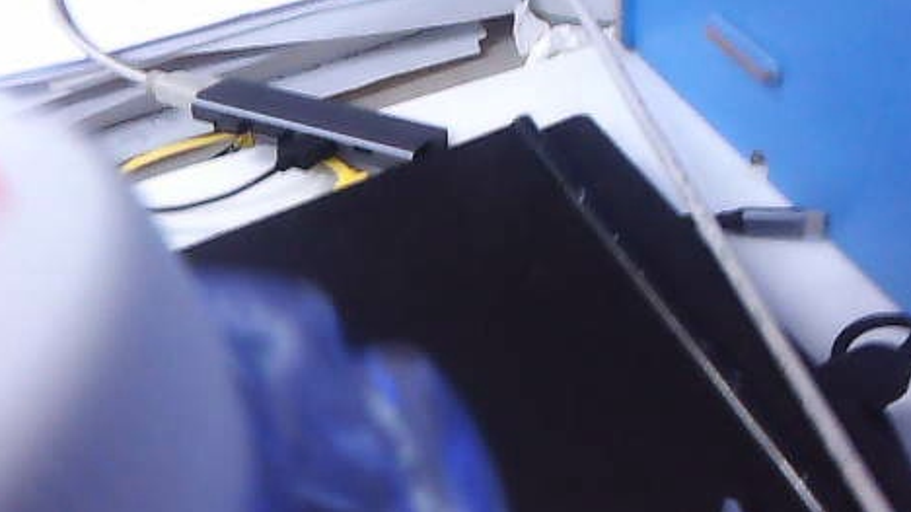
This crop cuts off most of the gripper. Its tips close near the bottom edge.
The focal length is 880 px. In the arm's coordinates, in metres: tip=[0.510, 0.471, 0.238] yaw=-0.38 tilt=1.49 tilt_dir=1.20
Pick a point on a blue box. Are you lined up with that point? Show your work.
Blue box: pixel (801, 12)
Going straight down, the gripper lands: below the image
Gap right in the image ~ 0.111 m
Gap up in the image ~ 0.212 m
Image right, in the arm's axes = (cos(yaw), sin(yaw)) = (cos(-0.38), sin(-0.38)) = (0.929, -0.371)
Image up, in the arm's axes = (-sin(yaw), cos(yaw)) = (0.371, 0.929)
Move = gap right * image right + gap up * image up = 0.111 * (0.929, -0.371) + 0.212 * (0.371, 0.929) = (0.182, 0.156) m
Goal = tip + move = (0.510, 0.471) + (0.182, 0.156) = (0.692, 0.627) m
Length of the move = sqrt(0.182**2 + 0.156**2) = 0.240 m
Lined up (within 0.02 m)? 0.240 >= 0.02, so no
